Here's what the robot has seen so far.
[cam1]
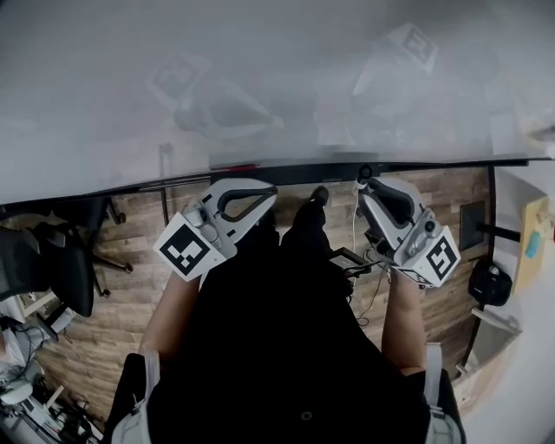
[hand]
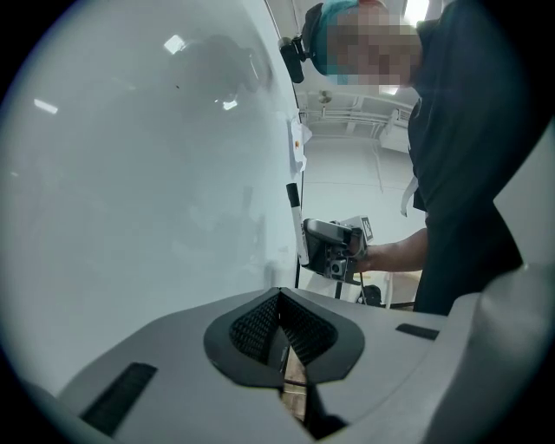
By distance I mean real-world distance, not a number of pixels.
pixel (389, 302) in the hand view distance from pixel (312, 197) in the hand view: 2.24 metres
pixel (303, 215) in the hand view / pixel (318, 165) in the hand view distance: 0.93 metres
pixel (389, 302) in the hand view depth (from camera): 1.58 metres
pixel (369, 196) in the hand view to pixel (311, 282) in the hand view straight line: 1.69 metres
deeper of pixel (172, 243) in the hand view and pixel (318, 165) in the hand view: Pixel (318, 165) in the hand view
